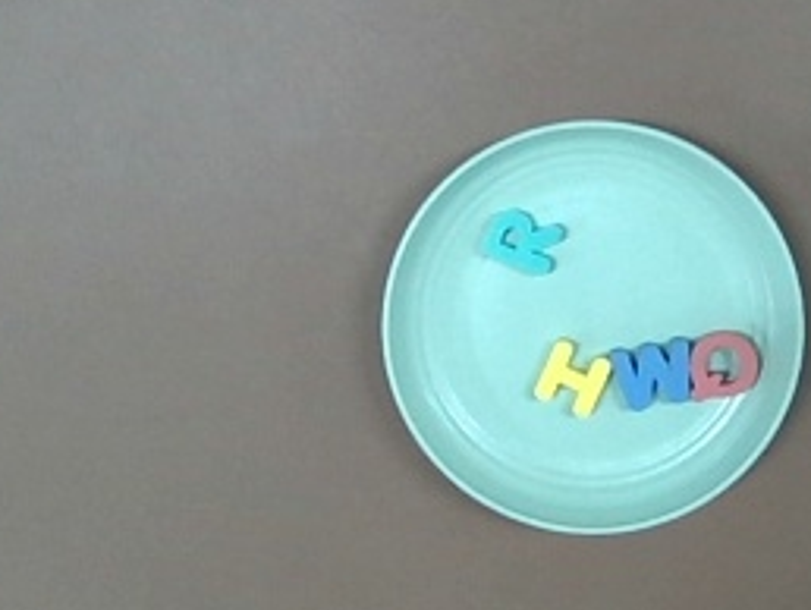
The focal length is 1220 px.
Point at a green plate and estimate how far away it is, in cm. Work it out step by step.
Location: (677, 253)
Edges: (385, 327), (803, 327)
Size in pixels = 803 - 385 = 418 px
True size ~ 20.0 cm
Distance = focal length * true size / size in pixels = 1220 * 20.0 / 418 = 58.4 cm
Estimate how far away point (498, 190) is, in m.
0.591
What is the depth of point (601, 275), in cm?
59.7
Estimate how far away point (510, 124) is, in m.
0.593
